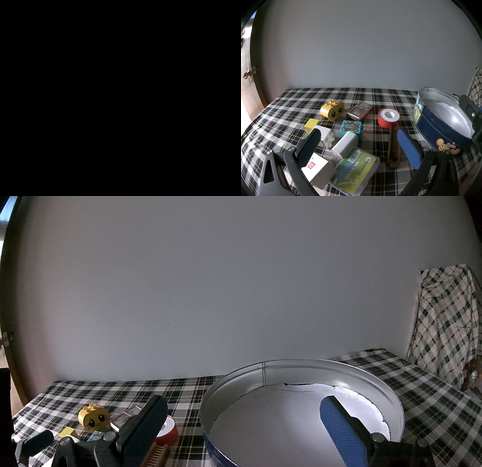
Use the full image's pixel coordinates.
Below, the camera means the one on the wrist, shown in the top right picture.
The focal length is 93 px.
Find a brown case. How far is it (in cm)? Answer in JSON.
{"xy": [360, 112], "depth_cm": 23.8}
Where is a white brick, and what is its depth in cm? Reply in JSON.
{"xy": [325, 135], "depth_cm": 15.5}
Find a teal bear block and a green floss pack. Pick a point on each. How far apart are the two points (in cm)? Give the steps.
Teal bear block: pixel (351, 128), depth: about 17.3 cm
Green floss pack: pixel (357, 164), depth: about 11.5 cm
Difference in the image plane: about 4.3 cm
Depth difference = 17.3 - 11.5 = 5.8 cm
Total distance = sqrt(difference in the image plane^2 + depth difference^2) = sqrt(4.3^2 + 5.8^2) = 7.2 cm
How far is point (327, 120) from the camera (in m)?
0.230
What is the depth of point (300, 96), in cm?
35.2
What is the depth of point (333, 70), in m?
0.383
